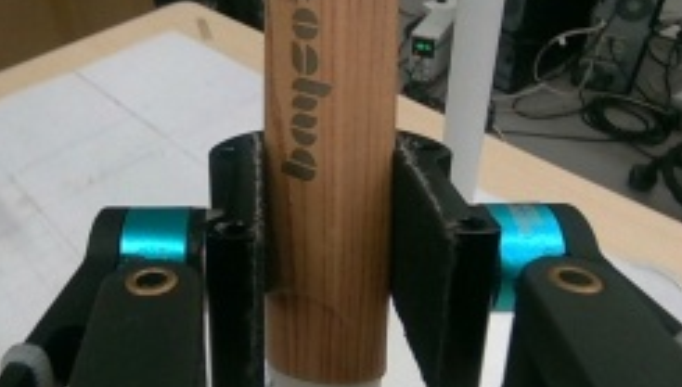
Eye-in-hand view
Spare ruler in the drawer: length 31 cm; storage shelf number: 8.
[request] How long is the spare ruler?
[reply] 31 cm
[request] Would the point at (329, 90) be farther from the viewpoint than the spot at pixel (173, 304)? Reply YES or NO.
[reply] YES
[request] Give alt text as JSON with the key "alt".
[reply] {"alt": "Black gripper jaws around an upright wood-grain cylinder by a pale table"}
[request] Depth to the spot at pixel (527, 143), please.
[reply] About 157.6 centimetres
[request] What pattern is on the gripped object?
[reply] Wood grain with dark lettering
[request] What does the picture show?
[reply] A black gripper with teal parts holds an upright brown wood-grain cylinder near a pale table, with cables and electronic equipment in the background.
